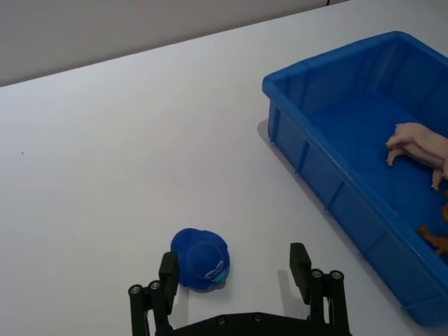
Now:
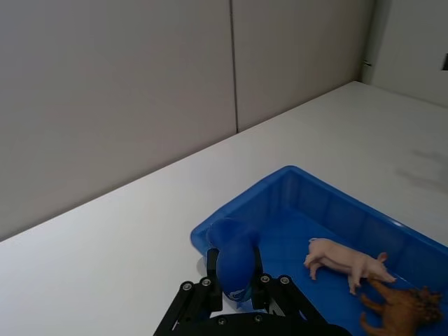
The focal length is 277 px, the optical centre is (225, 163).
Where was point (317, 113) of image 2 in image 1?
out of view
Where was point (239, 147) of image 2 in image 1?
[327, 19]
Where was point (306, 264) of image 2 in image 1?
[388, 144]
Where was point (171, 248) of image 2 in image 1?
[233, 104]
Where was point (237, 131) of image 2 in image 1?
[328, 3]
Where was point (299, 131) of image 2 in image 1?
[408, 13]
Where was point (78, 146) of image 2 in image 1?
out of view
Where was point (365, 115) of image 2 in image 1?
out of view
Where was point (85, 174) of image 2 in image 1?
[151, 15]
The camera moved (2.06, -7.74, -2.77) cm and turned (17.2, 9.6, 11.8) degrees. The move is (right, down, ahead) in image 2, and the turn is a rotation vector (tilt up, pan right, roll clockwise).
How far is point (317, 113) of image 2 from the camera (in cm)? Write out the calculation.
Match in image 1: out of view, so can't triangulate
Depth by eye ≈ 63.8 cm
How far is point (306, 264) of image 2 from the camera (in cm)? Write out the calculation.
Match in image 1: (388, 144)
Lens distortion: small
Corrected for the turn = (388, 144) rotated by (-17.2, -9.6, -11.8) degrees = (333, 200)
Disparity in y = 200 - 264 = -64 px
Pixels from centre = 200 - 163 = 37 px
Depth = (focal length · move down - pixels from centre · move ahead) / disparity = (277 · (-7.74) - 37 · (-2.77)) / (-64) = (-2143.98 - (-102.49)) / (-64) = -2041.49 / (-64) = 31.9 cm
